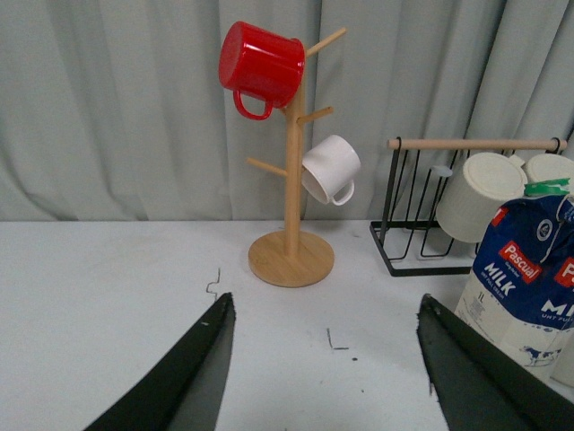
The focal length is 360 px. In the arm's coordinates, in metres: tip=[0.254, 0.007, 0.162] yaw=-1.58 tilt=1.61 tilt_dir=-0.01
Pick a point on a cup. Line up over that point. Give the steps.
Cup: at (262, 63)
Going straight down, the gripper lands: below the image
Offset right in the image ≈ -0.034 m
Offset up in the image ≈ 0.290 m
Image right, in the arm's axes = (cos(yaw), sin(yaw)) = (cos(-1.58), sin(-1.58)) = (-0.009, -1.000)
Image up, in the arm's axes = (-sin(yaw), cos(yaw)) = (1.000, -0.009)
Move = offset right × image right + offset up × image up = -0.034 × (-0.009, -1.000) + 0.290 × (1.000, -0.009) = (0.290, 0.031) m
Target = tip + move = (0.254, 0.007) + (0.290, 0.031) = (0.544, 0.038) m
Length of the move = √(0.290² + 0.031²) = 0.292 m
Already lined up (within 0.02 m)? 0.292 ≥ 0.02, so no
